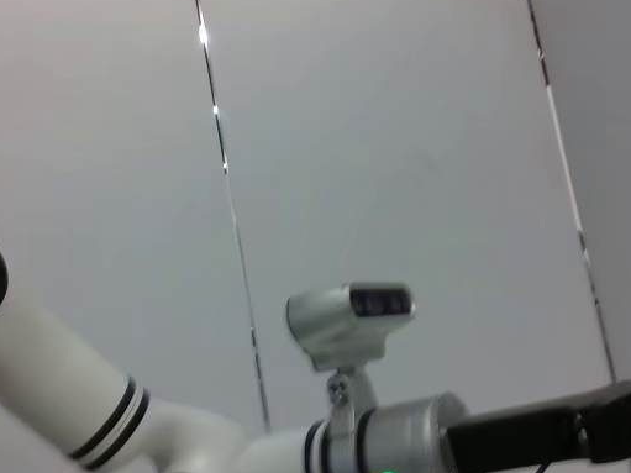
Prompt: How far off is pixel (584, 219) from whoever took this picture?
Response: 86.1 centimeters

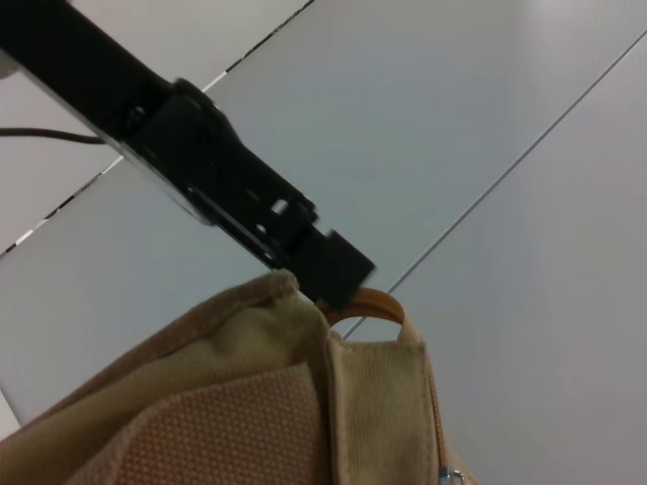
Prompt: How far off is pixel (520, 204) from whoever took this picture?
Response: 56.4 centimeters

